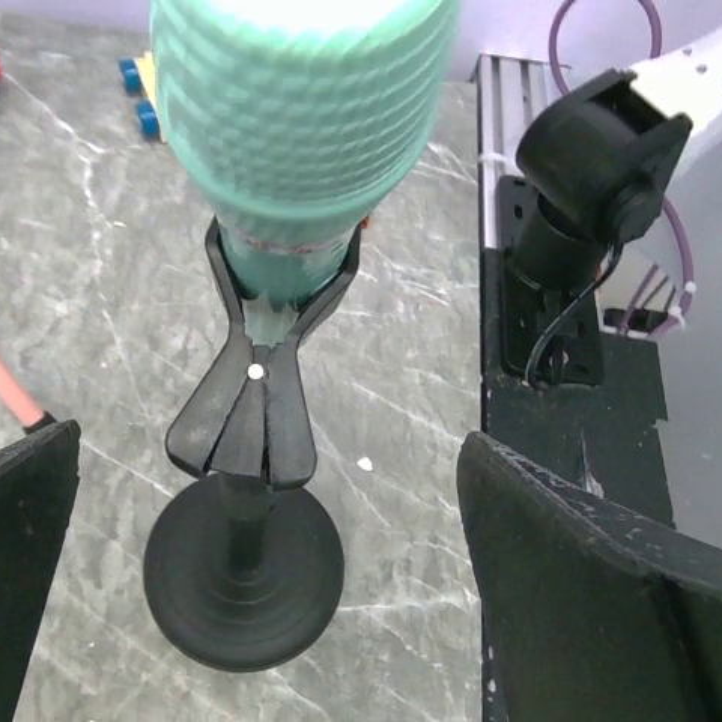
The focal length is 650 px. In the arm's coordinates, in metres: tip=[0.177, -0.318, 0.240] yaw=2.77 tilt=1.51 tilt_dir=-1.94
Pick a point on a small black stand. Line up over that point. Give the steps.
Small black stand: at (244, 552)
Where the gripper would land: (253, 652)
Error right in the picture ~ -0.007 m
Error up in the picture ~ 0.043 m
Picture right, in the arm's axes = (cos(yaw), sin(yaw)) = (cos(2.77), sin(2.77)) = (-0.932, 0.363)
Picture up, in the arm's axes = (-sin(yaw), cos(yaw)) = (-0.363, -0.932)
Move = error right * picture right + error up * picture up = -0.007 * (-0.932, 0.363) + 0.043 * (-0.363, -0.932) = (-0.009, -0.043) m
Target = tip + move = (0.177, -0.318) + (-0.009, -0.043) = (0.168, -0.361) m
Distance to move = sqrt((-0.009)**2 + (-0.043)**2) = 0.044 m
Lined up before moving (within 0.02 m)? 0.044 >= 0.02, so no
